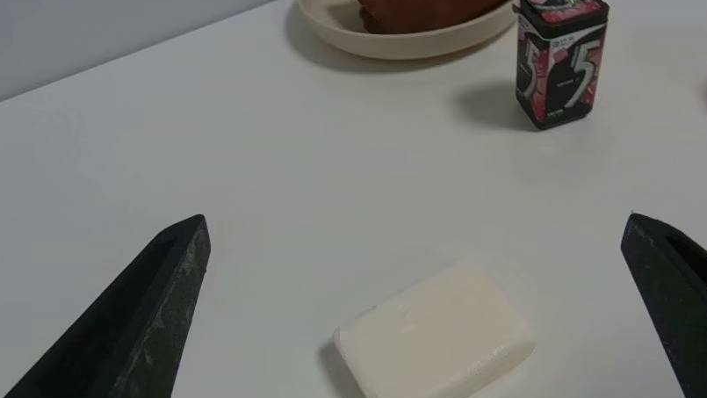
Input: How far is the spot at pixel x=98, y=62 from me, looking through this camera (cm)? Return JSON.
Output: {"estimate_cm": 55.1}
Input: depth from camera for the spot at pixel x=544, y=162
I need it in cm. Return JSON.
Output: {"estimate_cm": 36.0}
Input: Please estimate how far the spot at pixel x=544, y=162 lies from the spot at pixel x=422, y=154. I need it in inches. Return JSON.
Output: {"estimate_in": 3.1}
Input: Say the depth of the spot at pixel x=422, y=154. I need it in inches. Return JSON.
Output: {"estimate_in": 15.2}
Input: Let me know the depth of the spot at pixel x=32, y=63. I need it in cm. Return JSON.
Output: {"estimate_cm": 52.8}
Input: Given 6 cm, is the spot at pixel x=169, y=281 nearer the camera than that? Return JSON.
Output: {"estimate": false}
